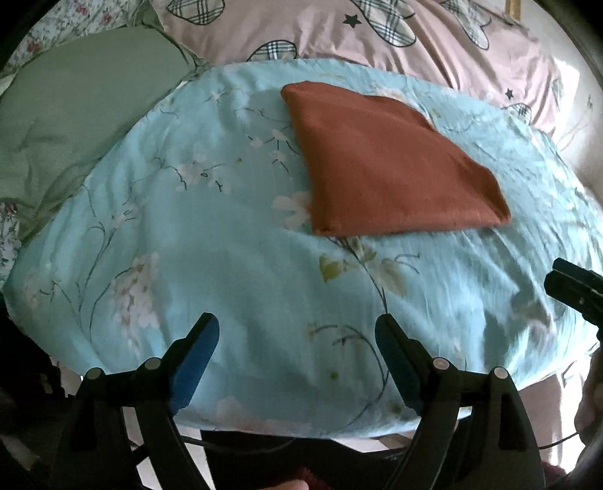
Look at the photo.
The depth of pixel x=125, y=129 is 12 inches.
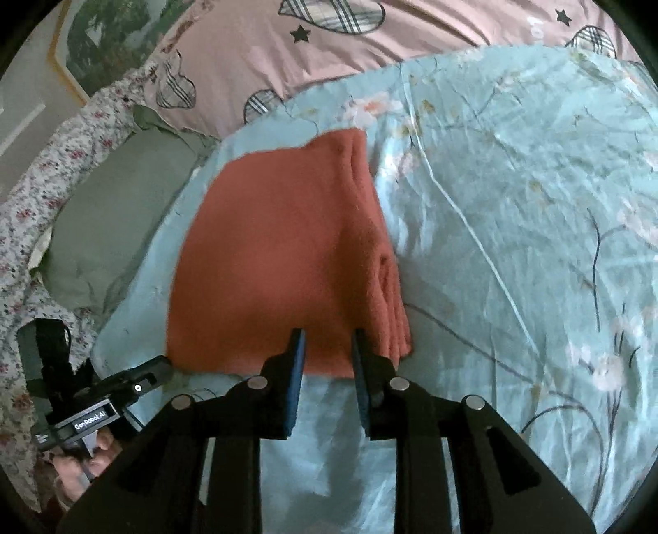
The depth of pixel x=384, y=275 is 6 inches.
